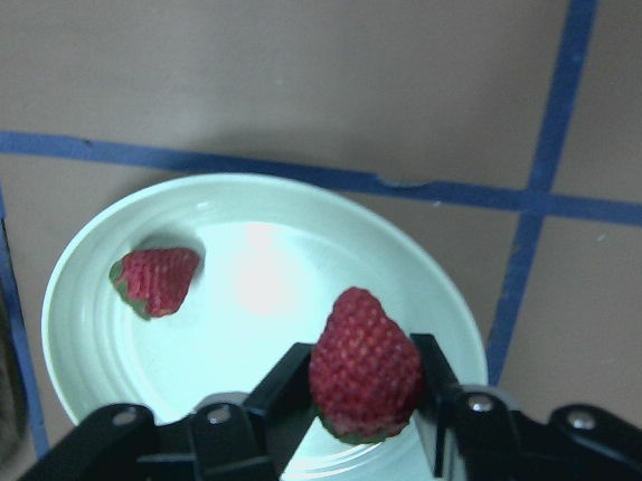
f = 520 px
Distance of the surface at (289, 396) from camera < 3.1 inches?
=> no
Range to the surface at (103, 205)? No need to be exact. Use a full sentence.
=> Relative to the camera, the surface at (103, 205) sits at a depth of 9 inches.
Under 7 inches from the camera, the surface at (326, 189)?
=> no
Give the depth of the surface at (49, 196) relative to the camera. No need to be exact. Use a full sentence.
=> The surface at (49, 196) has a depth from the camera of 9 inches.
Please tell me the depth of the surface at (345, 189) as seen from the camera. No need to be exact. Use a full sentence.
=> The surface at (345, 189) appears at a camera distance of 9 inches.
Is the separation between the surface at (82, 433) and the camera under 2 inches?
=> no
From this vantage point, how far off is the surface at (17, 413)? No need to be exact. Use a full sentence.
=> The surface at (17, 413) appears at a camera distance of 12 inches.
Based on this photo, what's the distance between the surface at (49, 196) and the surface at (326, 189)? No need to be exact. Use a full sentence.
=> The vector from the surface at (49, 196) to the surface at (326, 189) has a length of 5 inches.
